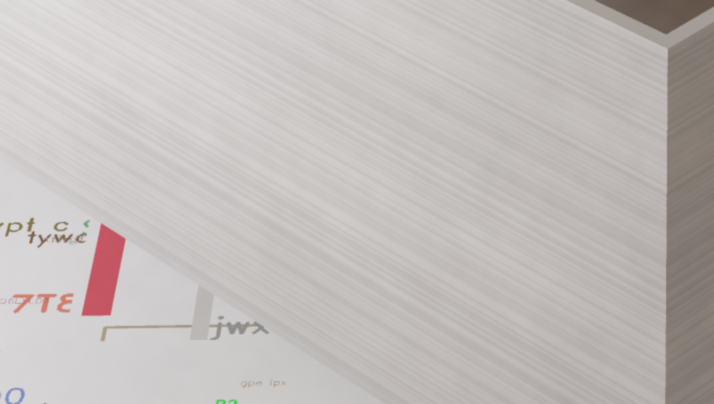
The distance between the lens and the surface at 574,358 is ninety-seven centimetres.
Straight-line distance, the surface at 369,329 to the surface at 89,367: twelve centimetres.
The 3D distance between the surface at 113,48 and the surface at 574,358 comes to twenty-five centimetres.
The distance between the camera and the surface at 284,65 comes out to one hundred three centimetres.
